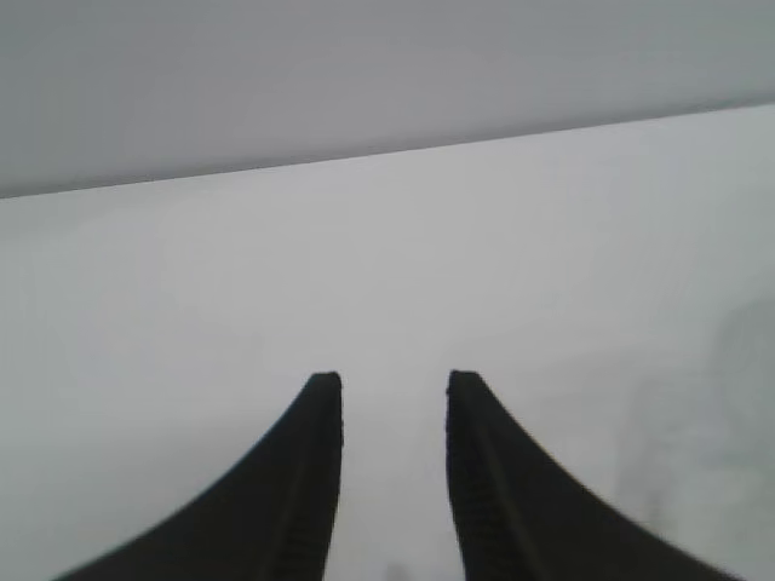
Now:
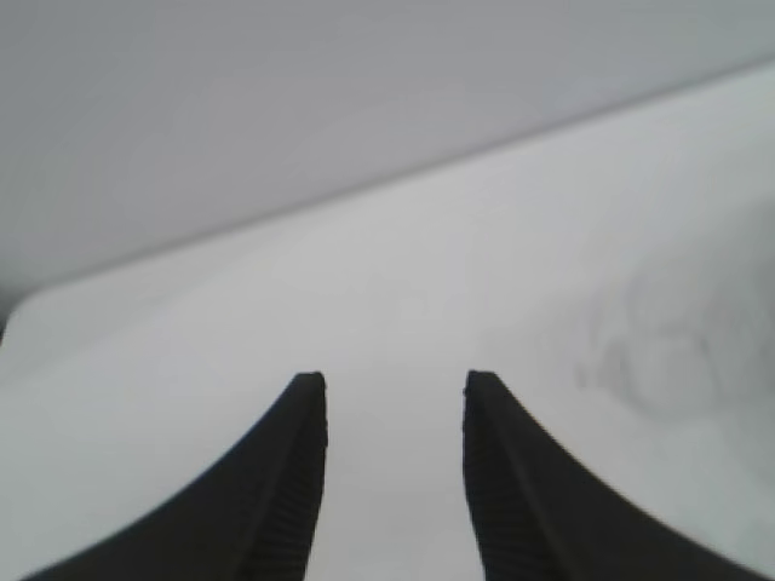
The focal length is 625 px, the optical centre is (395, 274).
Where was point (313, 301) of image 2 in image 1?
[143, 352]
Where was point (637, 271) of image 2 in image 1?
[695, 398]
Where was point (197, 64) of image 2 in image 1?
out of view
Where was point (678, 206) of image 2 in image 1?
[748, 309]
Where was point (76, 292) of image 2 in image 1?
out of view
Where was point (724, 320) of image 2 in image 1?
out of view
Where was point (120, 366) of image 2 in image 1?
out of view
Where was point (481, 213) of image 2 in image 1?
[448, 266]
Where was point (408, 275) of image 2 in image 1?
[317, 337]
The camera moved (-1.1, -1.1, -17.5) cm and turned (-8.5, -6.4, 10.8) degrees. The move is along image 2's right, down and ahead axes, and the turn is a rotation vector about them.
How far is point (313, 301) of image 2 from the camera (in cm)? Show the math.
Match in image 1: (143, 352)
Lens distortion: small
Without the rotation = (143, 352) rotated by (8.5, 6.4, -10.8) degrees = (233, 295)
Shift in x = 233 - 313 = -80 px
Pixels from centre = 233 - 395 = -162 px
Depth = (focal length · move right - pixels from centre · move ahead) / shift = (625 · (-1.1) - (-162) · (-17.5)) / (-80) = (-687.5 - 2835) / (-80) = -3522.5 / (-80) = 44.0 cm
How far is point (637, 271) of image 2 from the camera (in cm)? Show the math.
Match in image 1: (695, 398)
Lens distortion: small
Without the rotation = (695, 398) rotated by (8.5, 6.4, -10.8) degrees = (792, 241)
Shift in x = 792 - 637 = 155 px
Pixels from centre = 792 - 395 = 397 px
Depth = (focal length · move right - pixels from centre · move ahead) / shift = (625 · (-1.1) - 397 · (-17.5)) / 155 = (-687.5 - (-6947.5)) / 155 = 6260 / 155 = 40.4 cm
